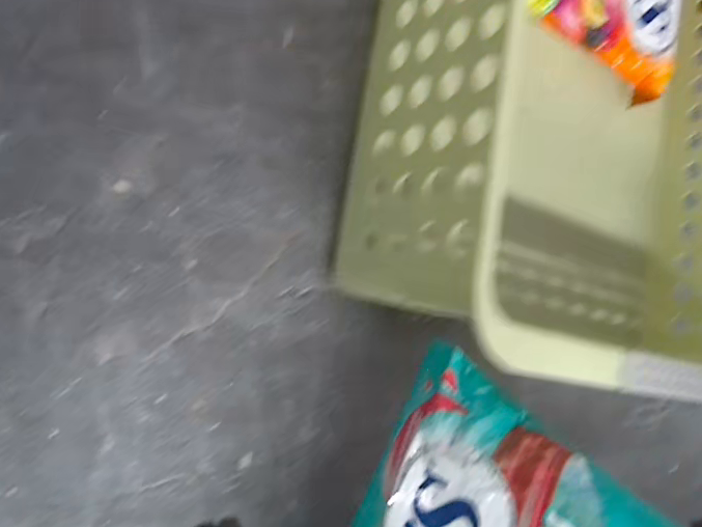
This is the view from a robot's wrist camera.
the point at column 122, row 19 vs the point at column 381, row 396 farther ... The point at column 381, row 396.
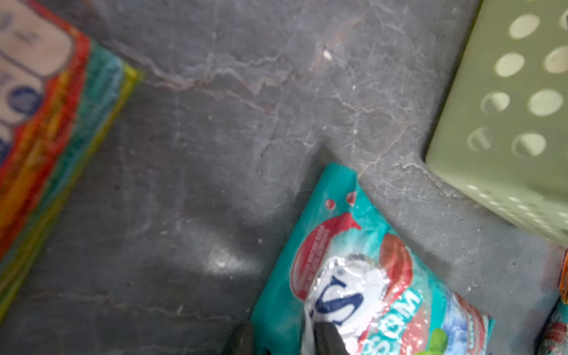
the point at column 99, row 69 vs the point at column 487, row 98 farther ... The point at column 487, row 98.
